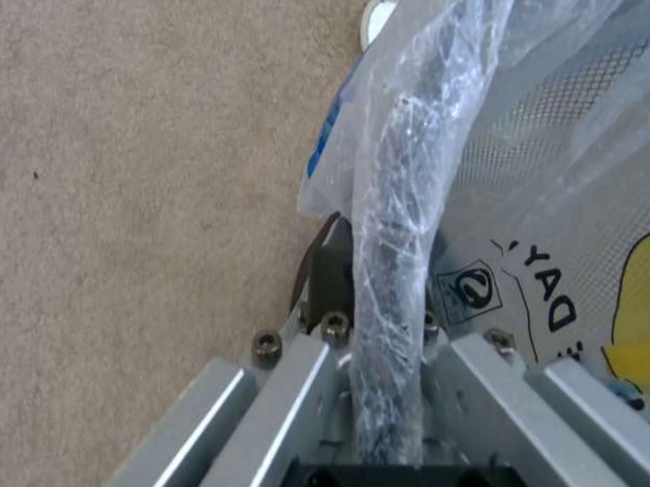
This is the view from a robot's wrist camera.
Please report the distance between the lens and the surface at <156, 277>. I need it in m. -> 0.35 m
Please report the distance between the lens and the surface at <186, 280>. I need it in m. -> 0.35 m
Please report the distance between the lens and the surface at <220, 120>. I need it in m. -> 0.38 m
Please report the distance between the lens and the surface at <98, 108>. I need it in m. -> 0.35 m
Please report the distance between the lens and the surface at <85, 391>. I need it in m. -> 0.32 m
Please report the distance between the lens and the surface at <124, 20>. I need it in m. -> 0.36 m
